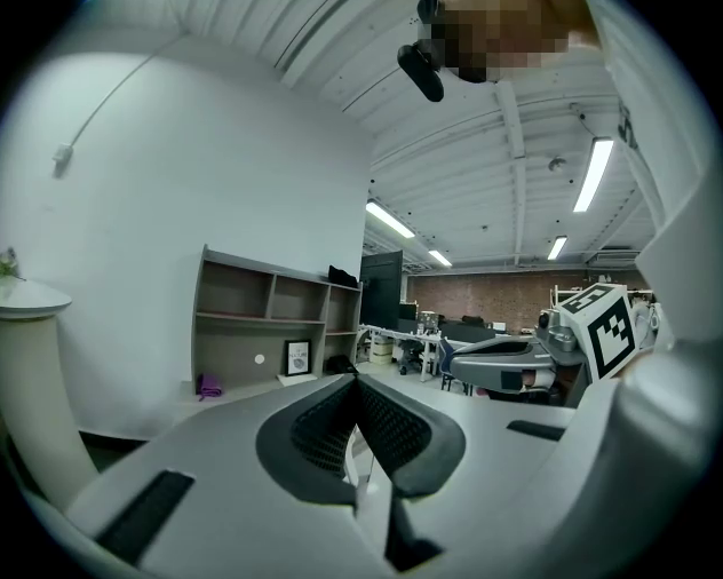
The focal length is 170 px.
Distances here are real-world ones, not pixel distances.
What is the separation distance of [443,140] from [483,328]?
7.961 feet

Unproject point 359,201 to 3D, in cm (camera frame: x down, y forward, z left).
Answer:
(-71.3, 131.5, 1.3)

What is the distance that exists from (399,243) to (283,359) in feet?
12.93

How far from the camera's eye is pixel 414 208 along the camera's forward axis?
9.318ft

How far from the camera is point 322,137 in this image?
1030 millimetres

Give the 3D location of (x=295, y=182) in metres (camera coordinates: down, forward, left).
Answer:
(-0.650, 0.911, 0.397)

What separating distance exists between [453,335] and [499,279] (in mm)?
3570

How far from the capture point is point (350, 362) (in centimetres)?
110.6

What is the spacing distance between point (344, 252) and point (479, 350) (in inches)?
43.66

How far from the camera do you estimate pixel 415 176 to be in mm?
2066

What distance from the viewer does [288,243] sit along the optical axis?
2.962ft

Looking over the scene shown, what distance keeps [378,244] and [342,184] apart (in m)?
3.09

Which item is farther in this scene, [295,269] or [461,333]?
[461,333]

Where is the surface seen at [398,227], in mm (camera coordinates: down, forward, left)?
(-997, 2639, -594)

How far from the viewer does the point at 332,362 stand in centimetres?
105.5

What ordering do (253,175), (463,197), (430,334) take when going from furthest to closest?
(430,334)
(463,197)
(253,175)

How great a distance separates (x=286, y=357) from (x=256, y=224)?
72.7 cm

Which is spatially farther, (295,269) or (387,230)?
(387,230)

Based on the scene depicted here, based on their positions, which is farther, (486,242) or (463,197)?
(486,242)

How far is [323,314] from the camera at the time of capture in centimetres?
95.8

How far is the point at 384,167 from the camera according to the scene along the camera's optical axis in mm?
1987

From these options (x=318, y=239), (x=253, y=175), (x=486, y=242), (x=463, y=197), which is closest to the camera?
(x=253, y=175)

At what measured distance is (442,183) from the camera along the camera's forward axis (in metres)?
2.10
